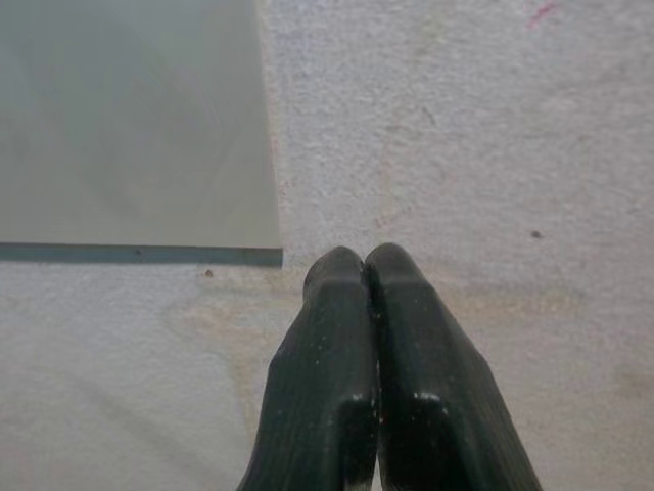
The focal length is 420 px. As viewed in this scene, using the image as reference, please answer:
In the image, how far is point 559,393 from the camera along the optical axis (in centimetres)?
19.0

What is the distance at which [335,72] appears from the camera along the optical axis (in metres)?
0.140

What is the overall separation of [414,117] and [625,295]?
110 mm

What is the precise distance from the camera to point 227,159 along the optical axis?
15.8 centimetres

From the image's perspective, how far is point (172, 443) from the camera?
10.09 inches

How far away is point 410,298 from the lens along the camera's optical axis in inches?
2.81

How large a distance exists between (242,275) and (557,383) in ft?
0.497

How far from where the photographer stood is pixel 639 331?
168 millimetres

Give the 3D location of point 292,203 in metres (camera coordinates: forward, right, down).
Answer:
(0.165, -0.013, -0.015)

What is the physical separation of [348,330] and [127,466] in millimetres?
287

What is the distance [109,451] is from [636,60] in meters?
0.338

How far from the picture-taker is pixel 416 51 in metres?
0.133

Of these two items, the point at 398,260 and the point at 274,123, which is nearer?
the point at 398,260

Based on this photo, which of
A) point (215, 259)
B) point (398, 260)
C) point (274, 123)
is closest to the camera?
point (398, 260)

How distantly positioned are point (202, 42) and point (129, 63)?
0.029 m

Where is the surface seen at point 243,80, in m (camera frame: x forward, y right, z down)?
(0.144, -0.029, -0.056)

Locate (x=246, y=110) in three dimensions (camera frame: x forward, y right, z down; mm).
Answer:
(149, -29, -47)

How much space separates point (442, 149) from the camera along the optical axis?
146mm

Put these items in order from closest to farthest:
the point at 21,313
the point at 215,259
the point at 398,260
the point at 398,260
the point at 215,259
the point at 21,313

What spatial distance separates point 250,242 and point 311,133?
0.054 metres

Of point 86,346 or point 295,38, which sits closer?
point 295,38

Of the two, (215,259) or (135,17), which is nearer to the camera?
(135,17)

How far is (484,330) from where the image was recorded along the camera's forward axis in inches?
7.05
